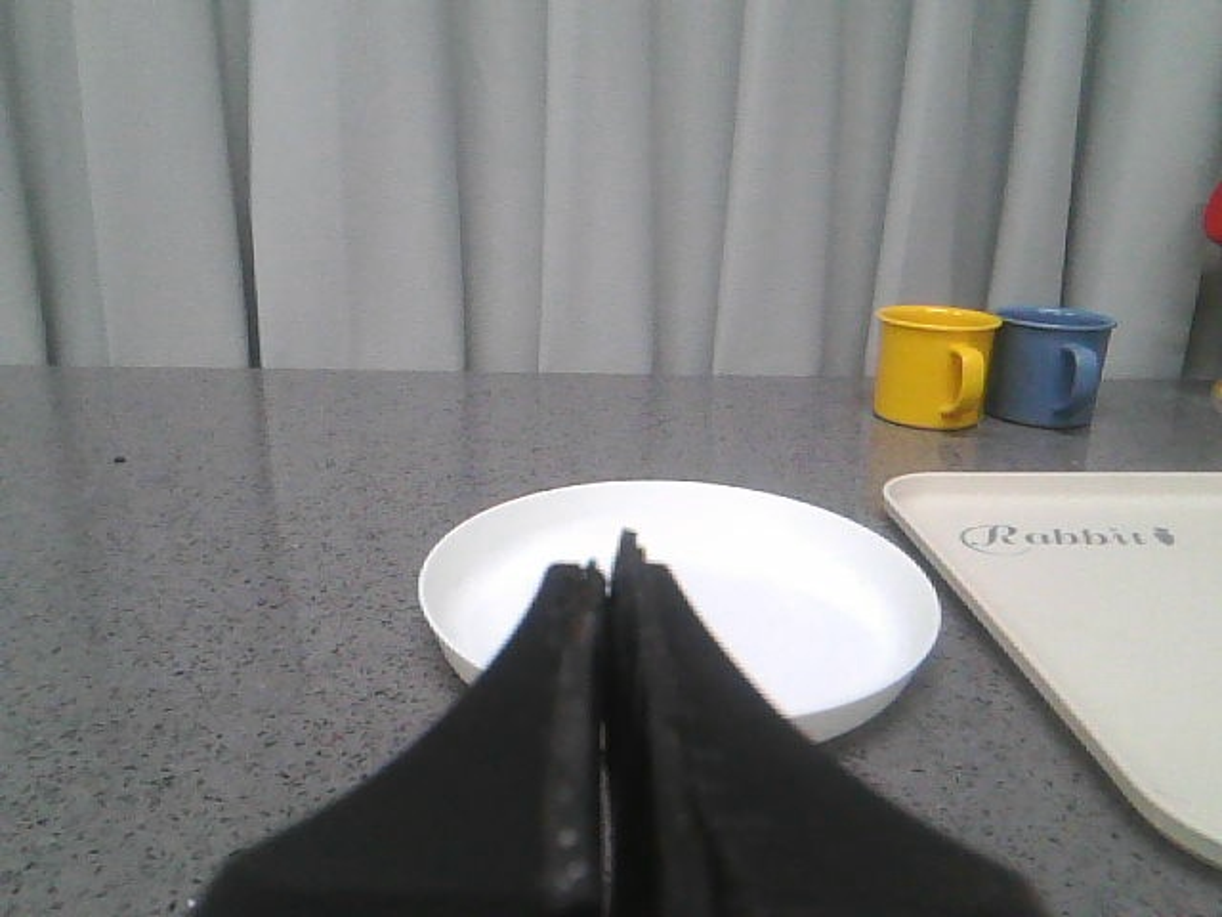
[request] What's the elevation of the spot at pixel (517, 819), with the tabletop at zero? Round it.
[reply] Its height is 13 centimeters.
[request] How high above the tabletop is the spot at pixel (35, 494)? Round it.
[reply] Its height is 0 centimeters.
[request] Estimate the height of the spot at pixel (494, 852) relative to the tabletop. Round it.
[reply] It's 13 centimeters up.
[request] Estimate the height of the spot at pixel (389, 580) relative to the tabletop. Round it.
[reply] It's 0 centimeters up.
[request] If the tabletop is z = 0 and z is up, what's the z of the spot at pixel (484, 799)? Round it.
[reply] It's 13 centimeters up.
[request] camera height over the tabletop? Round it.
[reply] The camera is at 17 centimeters.
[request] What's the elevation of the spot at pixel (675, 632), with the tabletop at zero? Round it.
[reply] Its height is 12 centimeters.
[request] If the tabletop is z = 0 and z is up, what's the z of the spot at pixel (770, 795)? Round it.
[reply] Its height is 13 centimeters.
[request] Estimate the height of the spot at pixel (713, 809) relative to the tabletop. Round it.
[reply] It's 13 centimeters up.
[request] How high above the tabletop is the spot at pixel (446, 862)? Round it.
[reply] It's 13 centimeters up.
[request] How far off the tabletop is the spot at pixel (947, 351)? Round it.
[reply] Its height is 5 centimeters.
